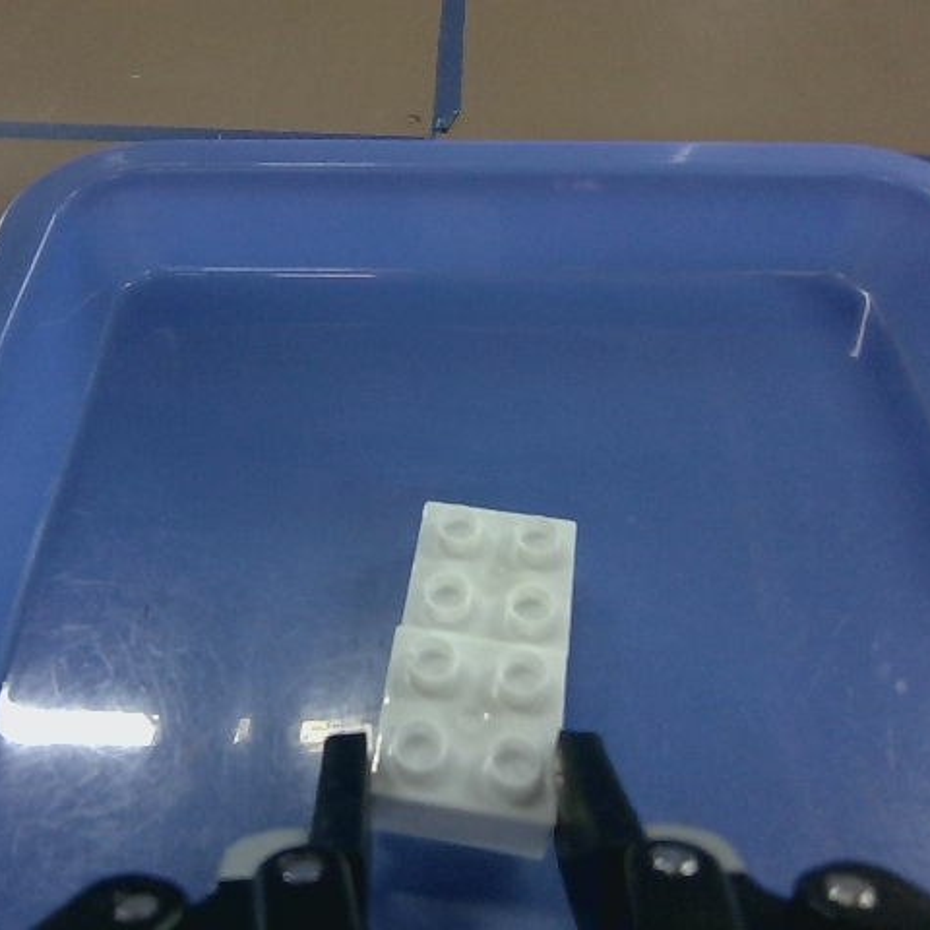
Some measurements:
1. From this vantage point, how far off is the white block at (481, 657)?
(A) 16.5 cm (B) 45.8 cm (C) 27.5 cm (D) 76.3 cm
(A) 16.5 cm
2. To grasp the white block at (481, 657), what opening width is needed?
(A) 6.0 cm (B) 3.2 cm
(B) 3.2 cm
